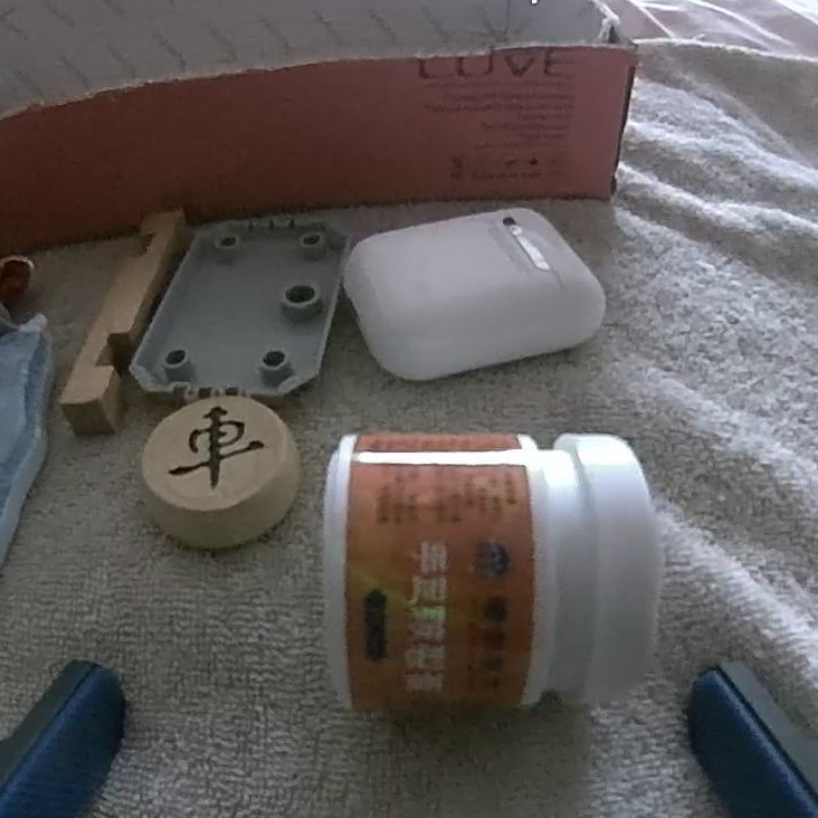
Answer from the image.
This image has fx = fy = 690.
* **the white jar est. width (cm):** 4
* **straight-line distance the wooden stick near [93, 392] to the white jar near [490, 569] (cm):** 10
